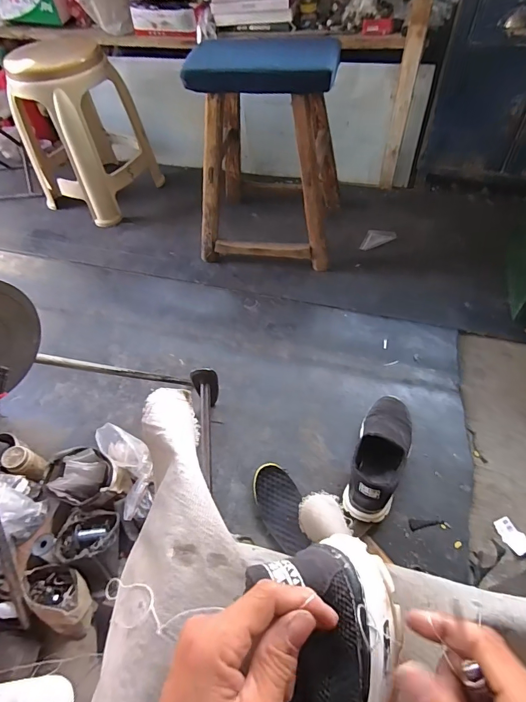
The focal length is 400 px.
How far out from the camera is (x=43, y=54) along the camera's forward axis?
3.657 ft

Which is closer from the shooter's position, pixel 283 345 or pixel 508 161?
pixel 283 345

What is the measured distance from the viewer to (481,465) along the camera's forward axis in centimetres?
79.9

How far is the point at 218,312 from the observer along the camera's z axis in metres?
1.042

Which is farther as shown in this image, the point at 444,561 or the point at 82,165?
the point at 82,165

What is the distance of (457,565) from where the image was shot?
68.3 cm

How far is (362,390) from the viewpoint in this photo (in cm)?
90.4

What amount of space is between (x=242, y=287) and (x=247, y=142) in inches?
21.37

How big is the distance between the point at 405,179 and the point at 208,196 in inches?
25.55

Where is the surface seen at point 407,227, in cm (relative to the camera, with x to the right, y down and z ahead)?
(41.9, -35.7, 115.7)

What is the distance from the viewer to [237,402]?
2.918 ft

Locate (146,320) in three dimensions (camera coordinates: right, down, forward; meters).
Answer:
(-0.302, -0.079, 1.038)

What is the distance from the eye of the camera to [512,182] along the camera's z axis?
112.1cm

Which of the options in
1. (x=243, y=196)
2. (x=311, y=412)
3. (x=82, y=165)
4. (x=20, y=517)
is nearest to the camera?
(x=20, y=517)

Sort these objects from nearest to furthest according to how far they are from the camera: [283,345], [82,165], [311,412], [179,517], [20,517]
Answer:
[179,517]
[20,517]
[311,412]
[283,345]
[82,165]

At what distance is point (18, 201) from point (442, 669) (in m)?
1.543

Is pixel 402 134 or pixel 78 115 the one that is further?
pixel 402 134

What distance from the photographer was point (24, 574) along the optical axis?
62.5cm

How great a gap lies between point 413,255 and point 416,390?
40.5 cm

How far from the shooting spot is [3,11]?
1.128 meters

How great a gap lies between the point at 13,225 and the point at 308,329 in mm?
1001

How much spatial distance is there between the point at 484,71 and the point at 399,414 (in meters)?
0.848

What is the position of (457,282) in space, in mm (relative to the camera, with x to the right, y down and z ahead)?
(506, -177, 1040)
